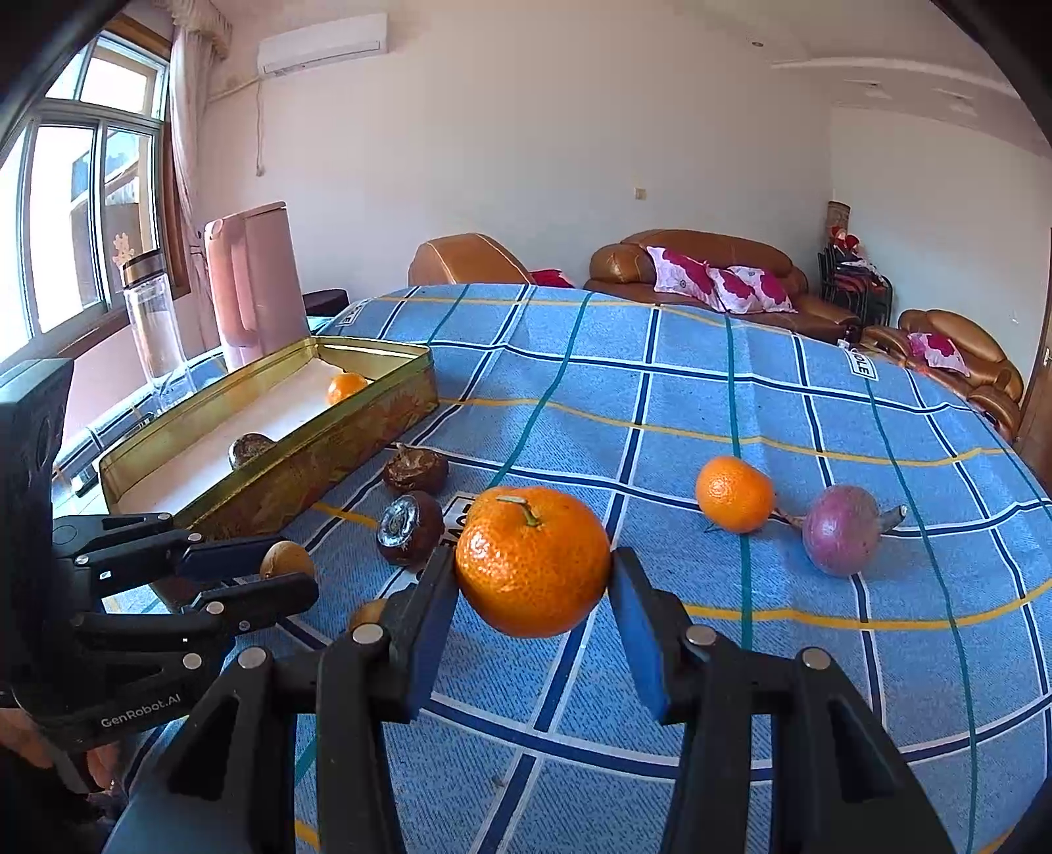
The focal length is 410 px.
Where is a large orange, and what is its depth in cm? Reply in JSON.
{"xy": [531, 550], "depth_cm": 10.0}
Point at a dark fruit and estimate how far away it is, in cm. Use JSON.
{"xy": [411, 529], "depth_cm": 18.5}
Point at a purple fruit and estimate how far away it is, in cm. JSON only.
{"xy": [841, 529], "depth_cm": 15.6}
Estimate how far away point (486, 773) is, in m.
0.110
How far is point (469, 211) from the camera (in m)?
2.165
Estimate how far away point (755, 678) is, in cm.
6.3
